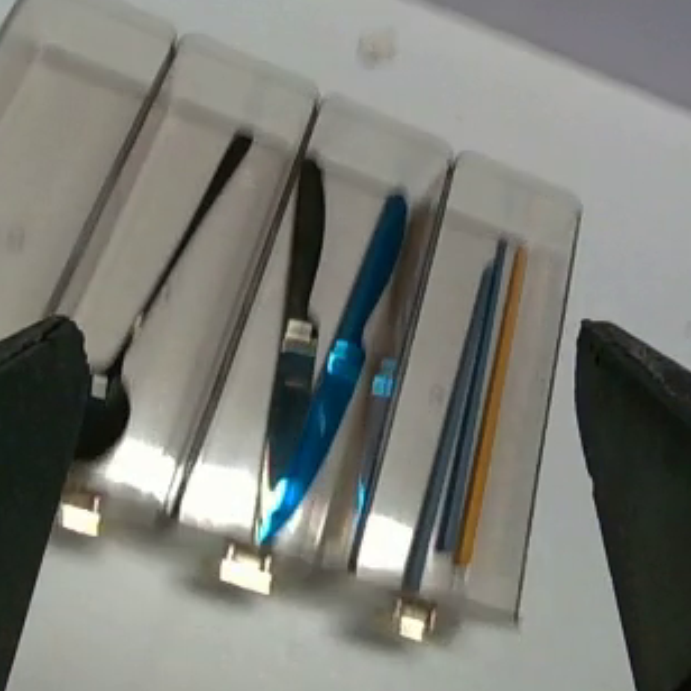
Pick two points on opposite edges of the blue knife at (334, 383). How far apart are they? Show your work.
Physical span: about 19.6 cm
Edge pixels: (277, 532), (405, 203)
Apparent span = sqrt((405 - 277)^2 + (532 - 203)^2) = 353 px
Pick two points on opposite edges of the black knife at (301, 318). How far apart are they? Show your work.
Physical span: about 17.4 cm
Edge pixels: (282, 473), (320, 166)
Apparent span = sqrt((320 - 282)^2 + (473 - 166)^2) = 309 px
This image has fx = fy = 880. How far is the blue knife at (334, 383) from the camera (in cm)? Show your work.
Distance from the camera = focal length * physical span / apparent span = 880 * 19.6 / 353 = 48.9 cm
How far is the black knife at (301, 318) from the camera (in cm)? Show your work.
Distance from the camera = focal length * physical span / apparent span = 880 * 17.4 / 309 = 49.6 cm
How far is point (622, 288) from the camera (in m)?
0.548
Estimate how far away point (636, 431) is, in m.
0.115
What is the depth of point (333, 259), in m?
0.495
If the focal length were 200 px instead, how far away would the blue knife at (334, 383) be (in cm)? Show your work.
Distance from the camera = focal length * physical span / apparent span = 200 * 19.6 / 353 = 11.1 cm
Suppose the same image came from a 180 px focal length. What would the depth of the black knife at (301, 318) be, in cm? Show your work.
Distance from the camera = focal length * physical span / apparent span = 180 * 17.4 / 309 = 10.1 cm
